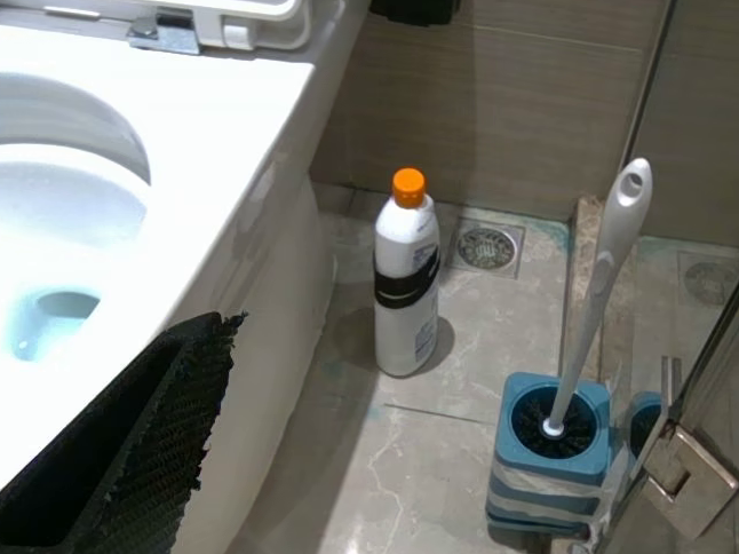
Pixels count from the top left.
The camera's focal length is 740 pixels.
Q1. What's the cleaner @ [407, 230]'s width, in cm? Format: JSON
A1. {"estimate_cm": 7.1}

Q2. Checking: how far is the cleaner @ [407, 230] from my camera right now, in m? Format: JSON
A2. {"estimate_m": 0.721}

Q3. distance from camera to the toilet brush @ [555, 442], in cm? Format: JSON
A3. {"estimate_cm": 66.2}

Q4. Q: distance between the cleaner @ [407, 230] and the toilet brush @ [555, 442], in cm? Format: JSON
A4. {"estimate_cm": 25.0}

